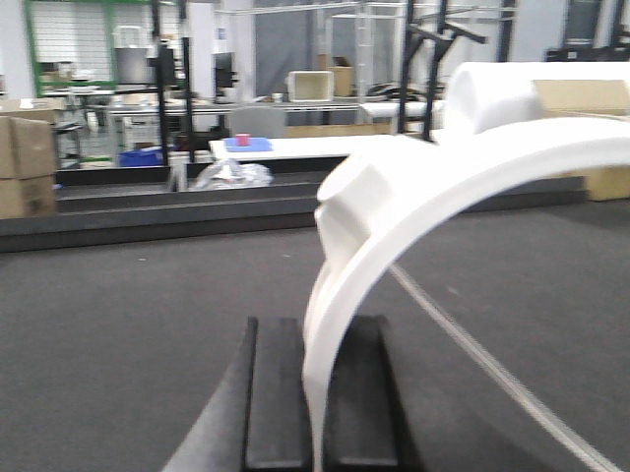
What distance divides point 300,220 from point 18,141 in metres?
0.668

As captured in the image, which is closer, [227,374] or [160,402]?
[227,374]

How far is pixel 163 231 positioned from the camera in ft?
3.746

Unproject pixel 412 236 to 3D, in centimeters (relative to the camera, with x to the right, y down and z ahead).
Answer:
(1.8, 0.3, 8.7)

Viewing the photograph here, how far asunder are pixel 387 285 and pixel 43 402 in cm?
57.6

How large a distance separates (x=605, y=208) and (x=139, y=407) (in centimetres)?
132.0

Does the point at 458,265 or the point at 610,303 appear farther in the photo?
the point at 458,265

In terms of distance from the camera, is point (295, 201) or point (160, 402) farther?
point (295, 201)

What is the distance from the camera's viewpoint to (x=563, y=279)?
945mm

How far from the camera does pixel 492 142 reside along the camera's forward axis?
0.094 metres

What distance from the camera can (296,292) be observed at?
0.900m

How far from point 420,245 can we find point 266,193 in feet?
1.582

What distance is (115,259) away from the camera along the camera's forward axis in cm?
105.6

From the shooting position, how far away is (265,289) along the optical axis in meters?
0.909

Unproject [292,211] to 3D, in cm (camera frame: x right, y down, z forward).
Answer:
(-5.7, -2.3, 127.9)

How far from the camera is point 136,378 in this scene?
0.665 meters

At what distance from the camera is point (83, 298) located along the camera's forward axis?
2.899 feet
